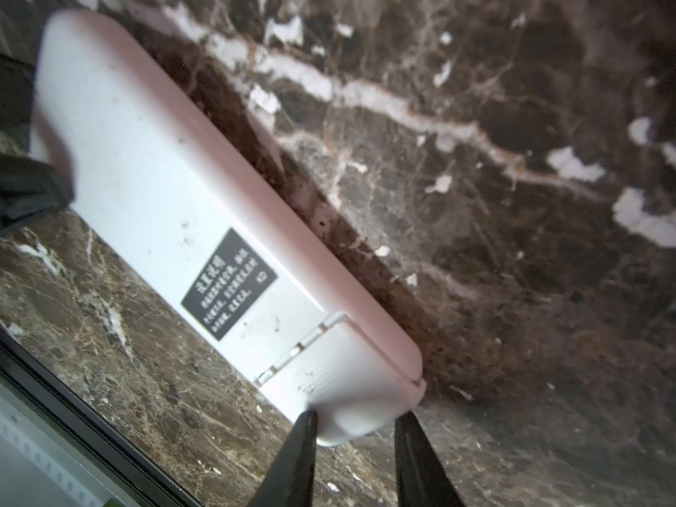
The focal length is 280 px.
Input: Work out which of the remote at pixel (196,210) and the spot at (211,466) is closer to the camera.
(A) the remote at pixel (196,210)
(B) the spot at (211,466)
Output: A
Input: Work out which of the spot at (553,94) and the spot at (257,319) is closer to the camera.
(A) the spot at (553,94)
(B) the spot at (257,319)
Output: A
Input: Estimate the distance that separates the spot at (629,334) and the remote at pixel (196,210).
(A) 246 millimeters
(B) 57 millimeters
(C) 118 millimeters
(D) 27 millimeters
Output: C
Input: What is the distance between the camera and the spot at (409,111)?
(A) 50 millimeters
(B) 72 millimeters
Output: B
